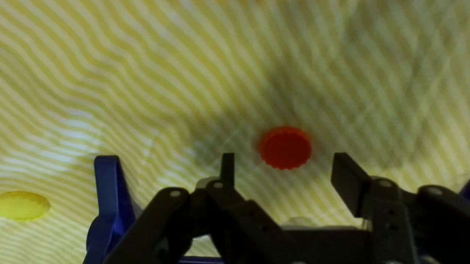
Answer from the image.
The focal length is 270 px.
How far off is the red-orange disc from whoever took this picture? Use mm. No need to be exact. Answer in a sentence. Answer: Looking through the camera, the red-orange disc is about 158 millimetres away.
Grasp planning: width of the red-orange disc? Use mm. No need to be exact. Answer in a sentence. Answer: A gripper closing on the red-orange disc needs an opening of about 30 millimetres.
